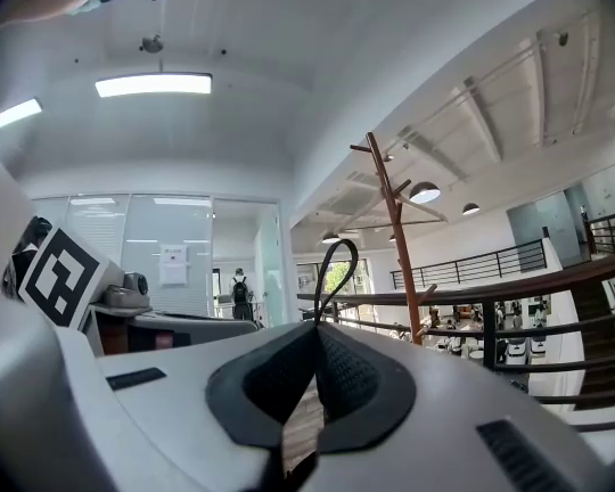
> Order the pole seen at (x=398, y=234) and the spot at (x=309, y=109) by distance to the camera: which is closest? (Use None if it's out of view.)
the pole seen at (x=398, y=234)
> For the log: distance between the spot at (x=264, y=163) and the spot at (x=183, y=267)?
6.3 feet
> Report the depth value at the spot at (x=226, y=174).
7.5 feet
